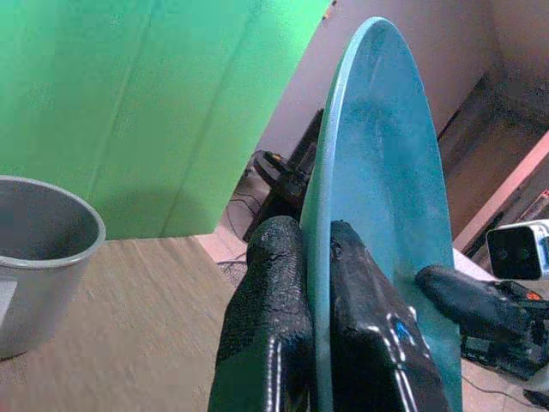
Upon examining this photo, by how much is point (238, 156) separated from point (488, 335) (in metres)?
0.31

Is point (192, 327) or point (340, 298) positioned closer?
point (340, 298)

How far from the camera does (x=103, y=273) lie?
334mm

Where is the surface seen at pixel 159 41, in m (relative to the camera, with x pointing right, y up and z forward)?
(-0.098, 0.135, 0.286)

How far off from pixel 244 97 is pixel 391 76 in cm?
24.3

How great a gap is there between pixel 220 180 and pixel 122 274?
0.515 feet

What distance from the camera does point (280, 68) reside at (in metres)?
0.39

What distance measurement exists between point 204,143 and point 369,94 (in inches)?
9.99

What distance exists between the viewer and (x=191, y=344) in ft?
1.03

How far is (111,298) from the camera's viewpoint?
314mm

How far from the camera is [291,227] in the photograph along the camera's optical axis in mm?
79

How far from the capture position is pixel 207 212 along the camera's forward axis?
0.46 m

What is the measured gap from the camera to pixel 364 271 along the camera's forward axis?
0.07m

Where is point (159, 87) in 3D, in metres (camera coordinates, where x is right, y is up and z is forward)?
(-0.107, 0.105, 0.311)

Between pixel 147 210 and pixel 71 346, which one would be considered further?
pixel 147 210

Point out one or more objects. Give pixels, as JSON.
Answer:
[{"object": "grey bucket-shaped container", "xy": [39, 258]}]

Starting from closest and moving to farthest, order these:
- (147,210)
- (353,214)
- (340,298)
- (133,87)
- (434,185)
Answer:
1. (340,298)
2. (353,214)
3. (434,185)
4. (133,87)
5. (147,210)

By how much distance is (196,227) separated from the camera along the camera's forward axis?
0.46 m
